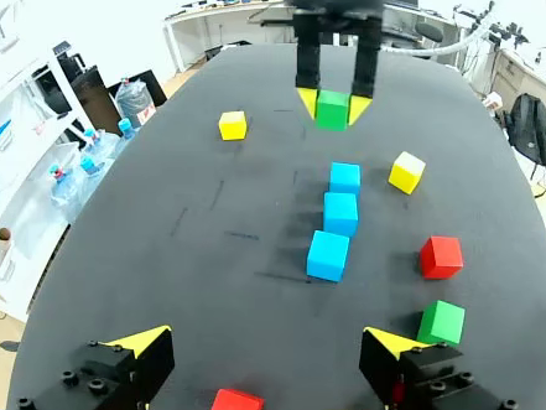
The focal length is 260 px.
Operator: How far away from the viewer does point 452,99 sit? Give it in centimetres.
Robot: Roughly 42.1 centimetres.
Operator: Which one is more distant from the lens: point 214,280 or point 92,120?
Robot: Point 92,120.
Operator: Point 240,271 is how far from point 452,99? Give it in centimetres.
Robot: Roughly 53.4 centimetres.
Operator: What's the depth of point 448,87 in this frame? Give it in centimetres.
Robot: Roughly 46.2 centimetres.
